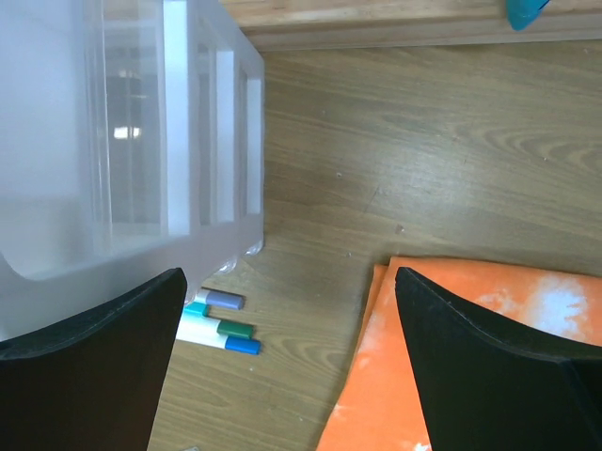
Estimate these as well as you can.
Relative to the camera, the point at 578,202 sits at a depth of 28 centimeters.
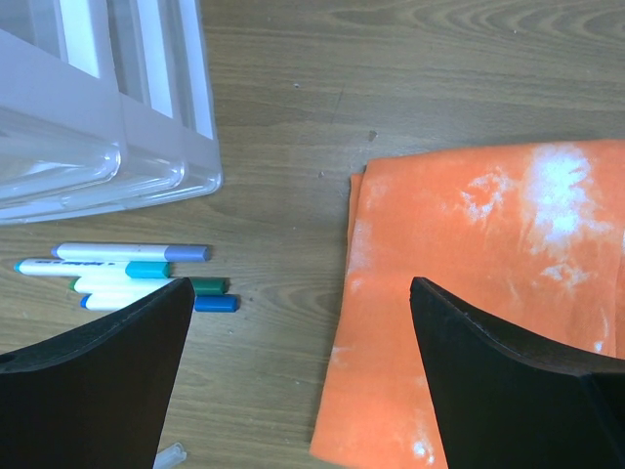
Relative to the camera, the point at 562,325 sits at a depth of 25 centimeters.
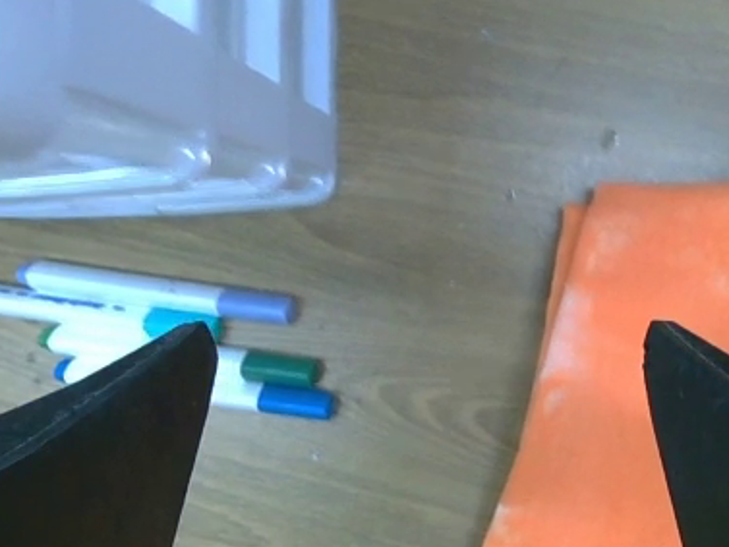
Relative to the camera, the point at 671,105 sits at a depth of 30 centimeters.
